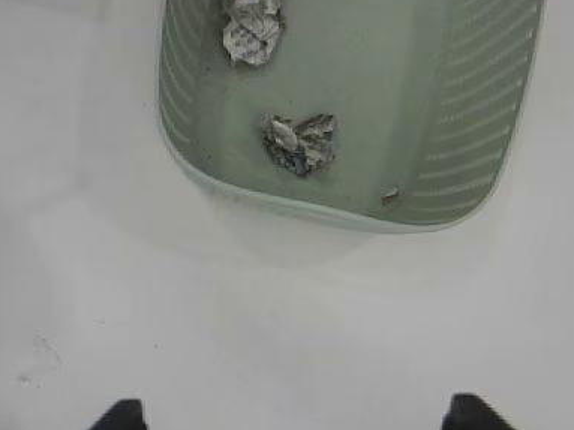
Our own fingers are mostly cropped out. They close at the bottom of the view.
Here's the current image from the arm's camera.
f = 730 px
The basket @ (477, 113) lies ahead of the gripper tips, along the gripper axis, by 24.9 centimeters.
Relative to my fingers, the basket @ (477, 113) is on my right.
